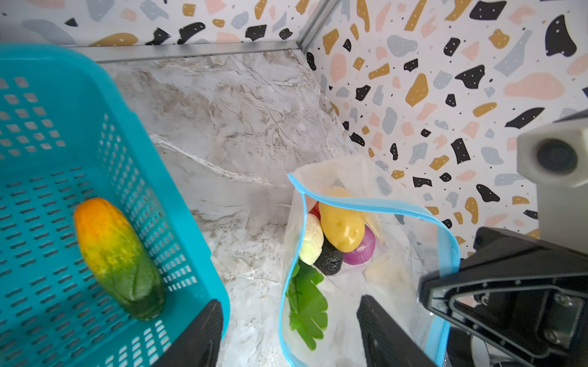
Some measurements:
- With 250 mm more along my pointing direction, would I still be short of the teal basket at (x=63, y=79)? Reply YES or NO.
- NO.
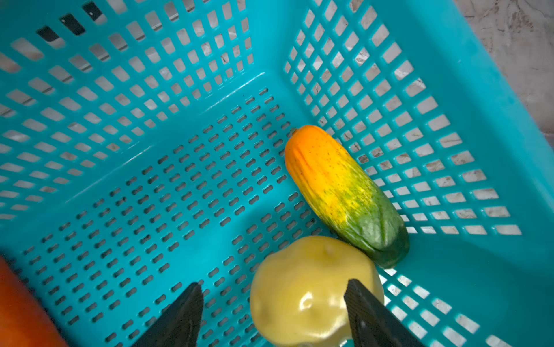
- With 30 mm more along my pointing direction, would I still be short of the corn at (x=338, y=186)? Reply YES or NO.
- YES.
